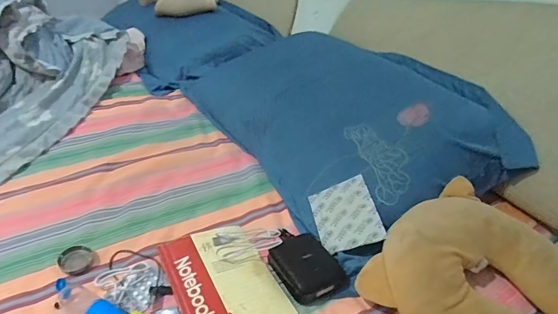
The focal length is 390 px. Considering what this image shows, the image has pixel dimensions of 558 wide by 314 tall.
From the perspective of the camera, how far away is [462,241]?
0.562m

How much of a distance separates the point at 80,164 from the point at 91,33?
1.649 ft

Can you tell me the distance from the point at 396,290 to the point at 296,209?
0.223m

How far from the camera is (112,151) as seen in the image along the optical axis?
80.9 cm

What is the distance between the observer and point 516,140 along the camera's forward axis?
0.683 meters

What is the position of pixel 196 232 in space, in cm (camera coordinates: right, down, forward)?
(-13.4, 12.3, 63.0)

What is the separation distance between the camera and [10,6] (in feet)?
2.983

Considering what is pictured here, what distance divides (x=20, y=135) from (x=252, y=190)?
0.480 metres

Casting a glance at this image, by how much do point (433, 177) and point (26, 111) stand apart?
0.826 m

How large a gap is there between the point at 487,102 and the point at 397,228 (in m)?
0.346

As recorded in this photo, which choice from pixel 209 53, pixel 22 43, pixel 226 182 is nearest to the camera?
pixel 226 182

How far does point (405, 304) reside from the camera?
19.98 inches

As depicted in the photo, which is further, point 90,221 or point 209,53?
point 209,53

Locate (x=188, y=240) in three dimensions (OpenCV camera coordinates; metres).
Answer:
(-0.141, 0.131, 0.605)

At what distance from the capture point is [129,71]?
1128 mm

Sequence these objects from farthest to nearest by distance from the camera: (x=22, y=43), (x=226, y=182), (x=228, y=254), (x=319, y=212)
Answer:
(x=22, y=43)
(x=226, y=182)
(x=319, y=212)
(x=228, y=254)

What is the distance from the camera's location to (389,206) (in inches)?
24.74

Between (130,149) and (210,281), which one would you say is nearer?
(210,281)

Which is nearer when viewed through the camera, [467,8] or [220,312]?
[220,312]

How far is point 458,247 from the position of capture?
553mm

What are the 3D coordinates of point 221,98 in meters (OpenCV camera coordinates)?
(-0.140, -0.142, 0.945)

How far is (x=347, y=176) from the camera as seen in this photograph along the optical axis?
672mm

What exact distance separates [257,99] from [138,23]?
0.636 meters
